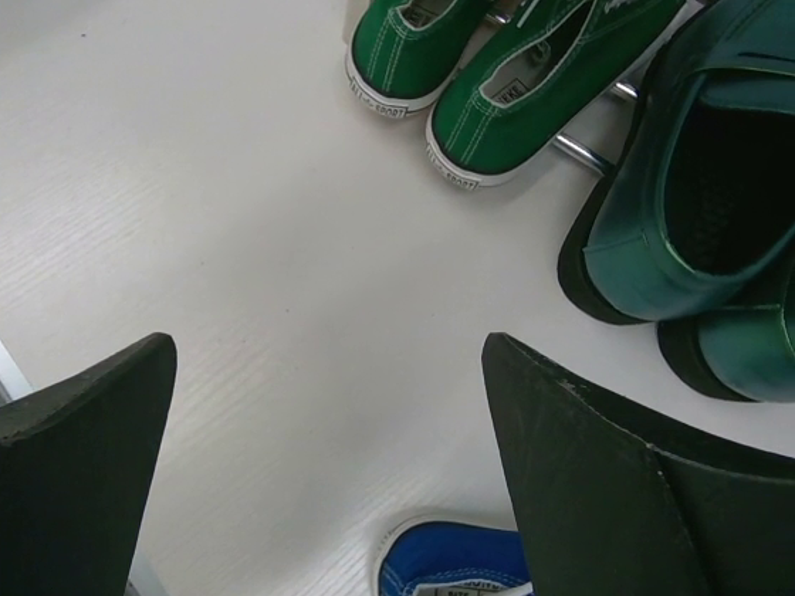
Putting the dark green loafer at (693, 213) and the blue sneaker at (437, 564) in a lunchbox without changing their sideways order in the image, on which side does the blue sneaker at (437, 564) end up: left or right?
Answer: Left
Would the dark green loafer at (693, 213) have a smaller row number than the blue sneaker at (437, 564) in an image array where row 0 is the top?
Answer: Yes
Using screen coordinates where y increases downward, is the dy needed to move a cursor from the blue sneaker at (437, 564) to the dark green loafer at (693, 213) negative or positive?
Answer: Negative
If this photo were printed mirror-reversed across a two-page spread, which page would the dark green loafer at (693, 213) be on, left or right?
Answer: Left
